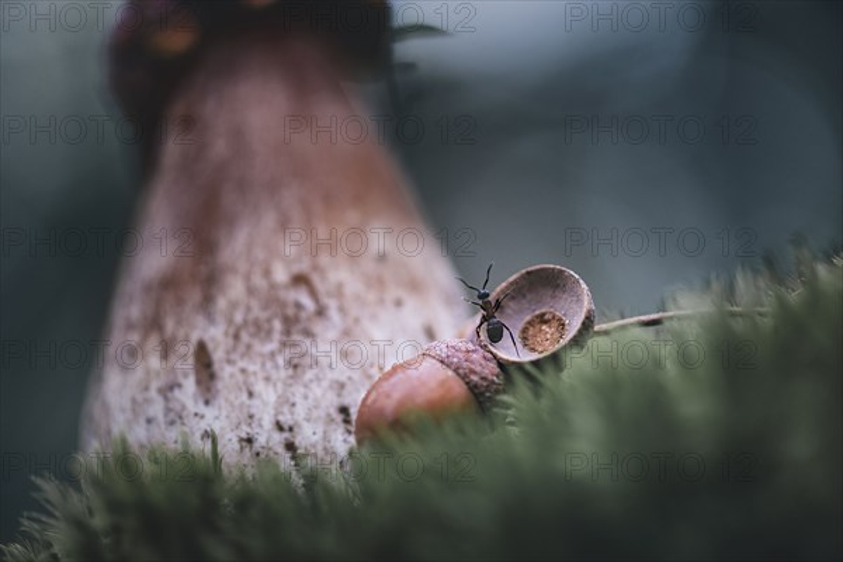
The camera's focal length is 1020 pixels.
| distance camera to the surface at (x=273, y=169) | 237 mm |
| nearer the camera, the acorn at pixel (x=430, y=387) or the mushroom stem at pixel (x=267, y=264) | The acorn |
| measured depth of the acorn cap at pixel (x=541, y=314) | 152 mm |
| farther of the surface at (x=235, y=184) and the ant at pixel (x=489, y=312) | The surface at (x=235, y=184) |
